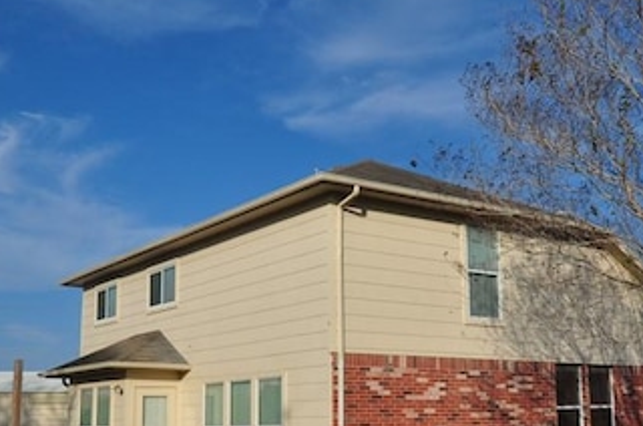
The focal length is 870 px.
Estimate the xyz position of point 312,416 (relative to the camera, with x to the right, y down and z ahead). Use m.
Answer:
(-0.14, 3.07, 12.99)

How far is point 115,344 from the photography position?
62.4 ft

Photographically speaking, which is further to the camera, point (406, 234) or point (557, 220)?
point (406, 234)

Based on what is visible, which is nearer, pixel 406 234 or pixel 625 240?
pixel 625 240

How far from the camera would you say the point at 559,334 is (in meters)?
15.6

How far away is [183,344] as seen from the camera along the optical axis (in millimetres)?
17062

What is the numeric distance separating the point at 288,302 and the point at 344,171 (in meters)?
2.34

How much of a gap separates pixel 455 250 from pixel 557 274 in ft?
6.57

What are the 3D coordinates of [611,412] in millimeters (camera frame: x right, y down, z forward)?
(5587, 3844, 16233)

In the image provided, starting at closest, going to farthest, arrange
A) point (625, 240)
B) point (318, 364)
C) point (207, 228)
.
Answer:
1. point (625, 240)
2. point (318, 364)
3. point (207, 228)

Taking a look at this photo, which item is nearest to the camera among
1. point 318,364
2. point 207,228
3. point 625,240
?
point 625,240

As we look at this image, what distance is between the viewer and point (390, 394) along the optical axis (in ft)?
43.2

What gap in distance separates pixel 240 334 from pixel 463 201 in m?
4.53

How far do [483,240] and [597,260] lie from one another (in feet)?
8.89

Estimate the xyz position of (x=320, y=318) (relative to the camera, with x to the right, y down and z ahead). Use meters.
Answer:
(-0.01, 1.60, 13.12)

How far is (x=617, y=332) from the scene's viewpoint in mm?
16565

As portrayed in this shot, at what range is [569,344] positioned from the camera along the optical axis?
51.7 ft

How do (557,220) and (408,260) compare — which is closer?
(557,220)

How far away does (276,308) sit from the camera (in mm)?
14294

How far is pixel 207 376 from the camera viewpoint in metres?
16.0

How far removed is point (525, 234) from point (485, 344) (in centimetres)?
282

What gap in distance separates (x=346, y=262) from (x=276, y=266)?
65.6 inches

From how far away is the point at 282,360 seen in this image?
45.6 feet
